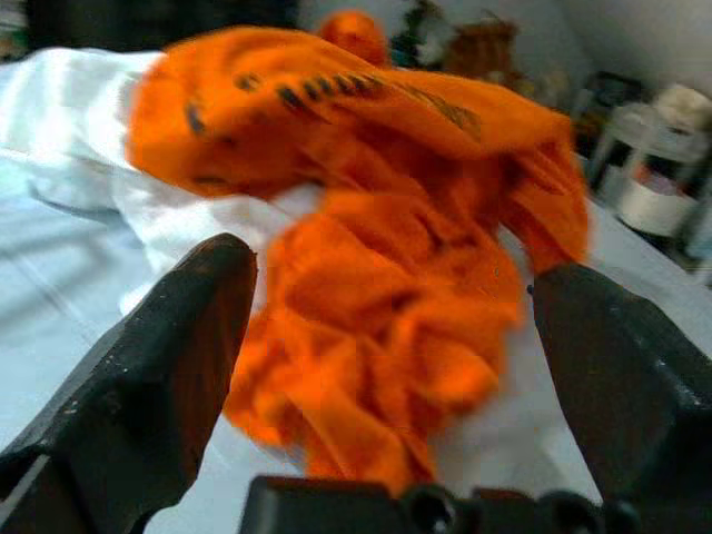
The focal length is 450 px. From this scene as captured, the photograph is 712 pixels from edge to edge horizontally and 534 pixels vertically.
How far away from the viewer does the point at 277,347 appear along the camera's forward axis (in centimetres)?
17.9

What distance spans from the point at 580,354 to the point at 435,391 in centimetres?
9.6

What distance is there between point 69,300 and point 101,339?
18.5 centimetres

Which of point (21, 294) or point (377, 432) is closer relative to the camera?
point (377, 432)

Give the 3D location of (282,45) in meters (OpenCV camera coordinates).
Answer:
(-0.043, -0.124, 0.257)

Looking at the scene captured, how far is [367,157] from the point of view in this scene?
244mm

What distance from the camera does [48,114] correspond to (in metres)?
0.28

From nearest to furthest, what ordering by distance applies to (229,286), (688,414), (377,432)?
1. (688,414)
2. (229,286)
3. (377,432)

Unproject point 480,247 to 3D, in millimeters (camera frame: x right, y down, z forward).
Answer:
(76, -8, 276)

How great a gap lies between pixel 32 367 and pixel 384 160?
194mm

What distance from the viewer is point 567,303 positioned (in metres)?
0.09

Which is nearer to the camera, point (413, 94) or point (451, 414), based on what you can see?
point (451, 414)

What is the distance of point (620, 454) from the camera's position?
7.1cm

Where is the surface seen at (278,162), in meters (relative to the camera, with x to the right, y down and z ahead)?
(-0.041, -0.052, 0.238)

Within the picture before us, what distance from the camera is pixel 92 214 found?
0.29 m

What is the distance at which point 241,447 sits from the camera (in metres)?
0.16

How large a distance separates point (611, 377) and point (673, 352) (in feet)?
0.03

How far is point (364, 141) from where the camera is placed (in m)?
0.25

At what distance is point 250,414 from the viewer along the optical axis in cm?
17.0

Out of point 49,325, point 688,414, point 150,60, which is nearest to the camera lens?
point 688,414

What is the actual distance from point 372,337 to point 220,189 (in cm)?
11.6
